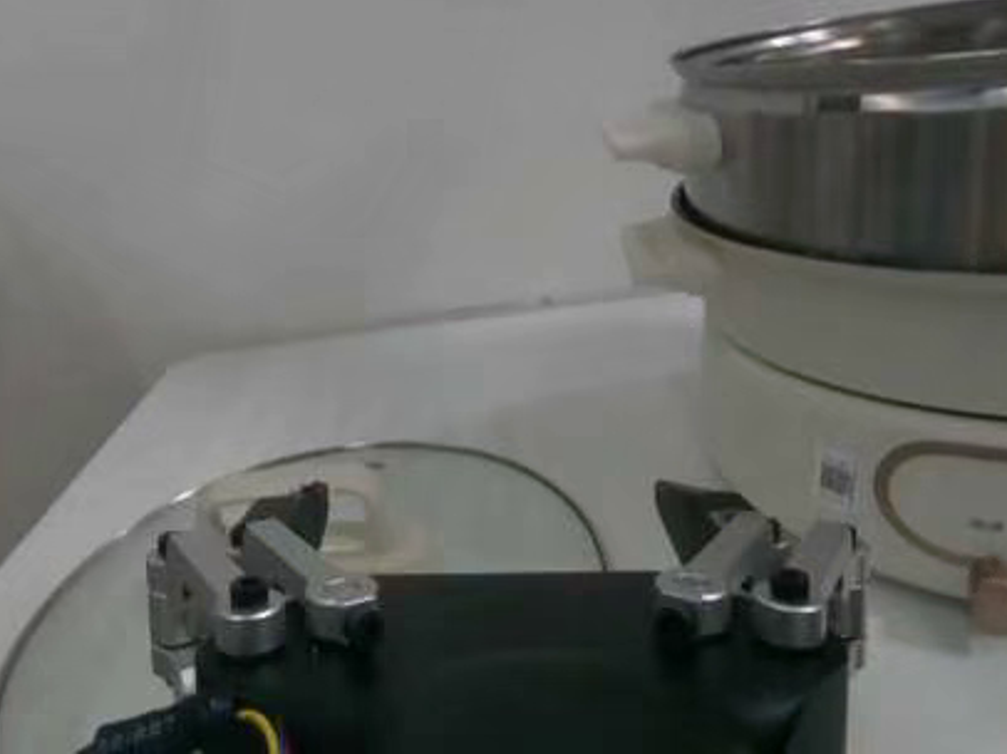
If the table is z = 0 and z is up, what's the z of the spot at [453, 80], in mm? 204mm
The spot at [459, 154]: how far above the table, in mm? 144mm
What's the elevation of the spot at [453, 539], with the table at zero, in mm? 0mm
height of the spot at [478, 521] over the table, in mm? 0mm
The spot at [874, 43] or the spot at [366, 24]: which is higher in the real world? The spot at [366, 24]
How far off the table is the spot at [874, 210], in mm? 171mm
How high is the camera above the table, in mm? 259mm
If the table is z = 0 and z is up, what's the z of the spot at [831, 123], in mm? 202mm
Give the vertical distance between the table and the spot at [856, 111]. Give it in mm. 206mm
